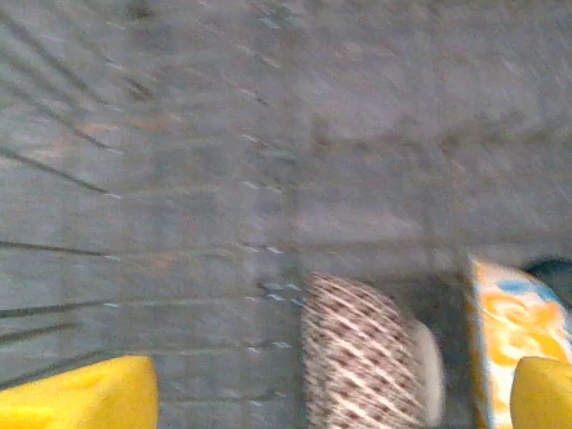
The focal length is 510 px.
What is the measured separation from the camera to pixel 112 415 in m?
0.082

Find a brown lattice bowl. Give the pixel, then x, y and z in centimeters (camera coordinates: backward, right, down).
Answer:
[360, 401], at (-21.7, 3.2, 8.0)

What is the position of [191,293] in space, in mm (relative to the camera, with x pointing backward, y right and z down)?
(-357, -64, 54)

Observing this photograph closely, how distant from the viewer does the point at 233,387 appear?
0.347 m

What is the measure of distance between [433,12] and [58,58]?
0.287 m

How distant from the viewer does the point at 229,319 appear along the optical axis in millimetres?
353

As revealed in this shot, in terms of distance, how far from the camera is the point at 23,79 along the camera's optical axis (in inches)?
15.19

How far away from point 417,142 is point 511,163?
0.236 feet

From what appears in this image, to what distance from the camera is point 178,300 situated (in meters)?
0.357

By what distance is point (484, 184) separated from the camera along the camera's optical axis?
14.06 inches

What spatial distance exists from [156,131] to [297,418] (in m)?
0.223

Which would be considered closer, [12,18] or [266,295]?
[266,295]

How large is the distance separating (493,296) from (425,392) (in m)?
0.056

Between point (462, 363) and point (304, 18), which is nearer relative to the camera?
point (462, 363)

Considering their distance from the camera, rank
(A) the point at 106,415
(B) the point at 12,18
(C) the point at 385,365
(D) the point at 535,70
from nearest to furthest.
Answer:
(A) the point at 106,415, (C) the point at 385,365, (D) the point at 535,70, (B) the point at 12,18

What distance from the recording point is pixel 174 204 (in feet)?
1.203

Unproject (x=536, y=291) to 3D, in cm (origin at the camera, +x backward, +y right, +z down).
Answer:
(-23.8, 12.3, 3.8)

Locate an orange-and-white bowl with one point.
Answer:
(515, 337)

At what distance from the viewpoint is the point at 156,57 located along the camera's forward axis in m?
0.383
